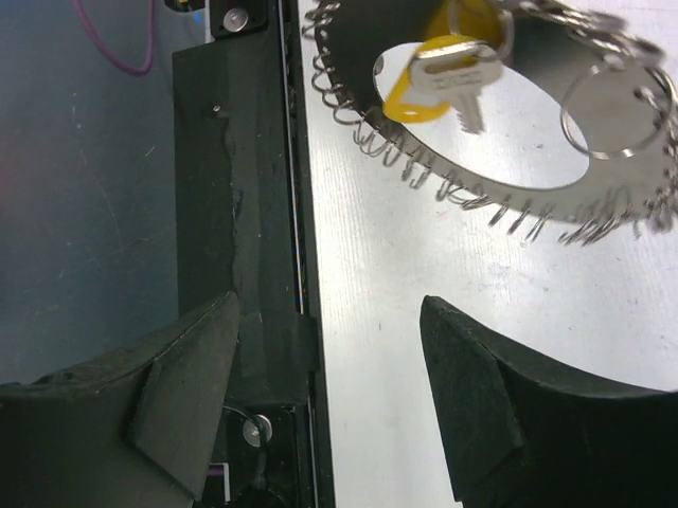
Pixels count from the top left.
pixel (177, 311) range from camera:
45cm
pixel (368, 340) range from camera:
40cm
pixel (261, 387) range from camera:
42cm
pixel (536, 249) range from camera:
37cm
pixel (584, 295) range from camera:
36cm
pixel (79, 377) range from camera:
7cm
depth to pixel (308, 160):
44cm
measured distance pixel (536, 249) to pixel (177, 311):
37cm
